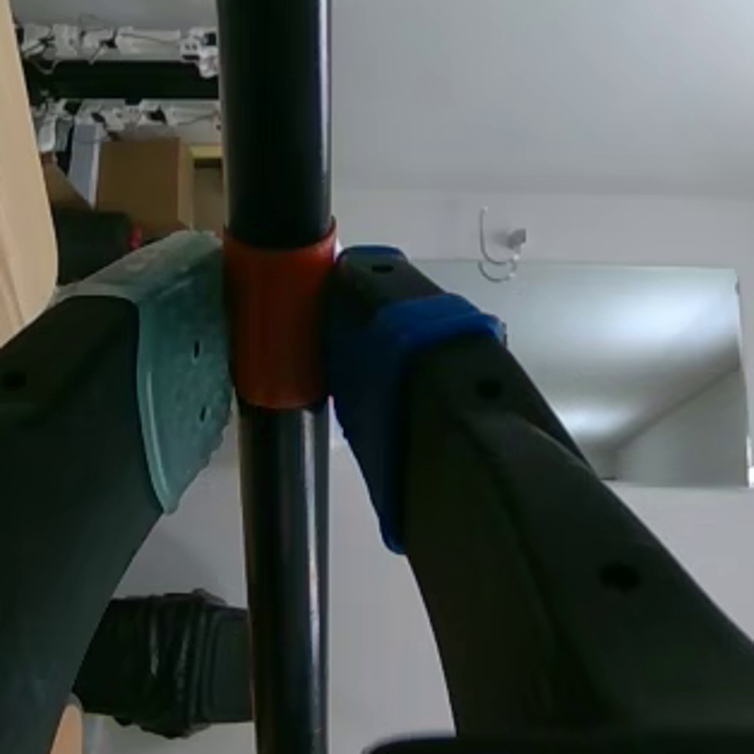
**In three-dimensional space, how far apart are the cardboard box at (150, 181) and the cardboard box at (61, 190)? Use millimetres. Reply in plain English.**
Close to 231 mm.

